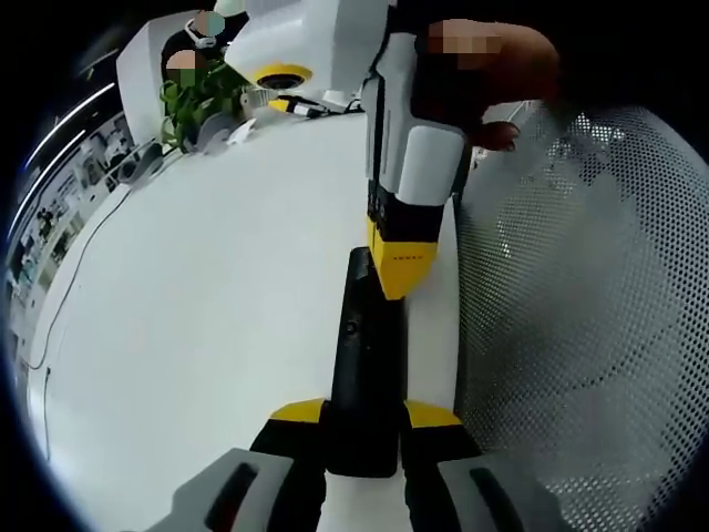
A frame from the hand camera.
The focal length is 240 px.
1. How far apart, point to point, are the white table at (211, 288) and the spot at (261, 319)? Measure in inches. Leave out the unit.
2.5
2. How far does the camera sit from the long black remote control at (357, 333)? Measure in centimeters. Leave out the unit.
12.7
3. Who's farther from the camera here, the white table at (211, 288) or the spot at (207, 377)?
white table at (211, 288)
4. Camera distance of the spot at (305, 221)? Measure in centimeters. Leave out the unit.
20.7
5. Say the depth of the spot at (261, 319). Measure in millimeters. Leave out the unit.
148
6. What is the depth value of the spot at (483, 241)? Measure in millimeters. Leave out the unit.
172
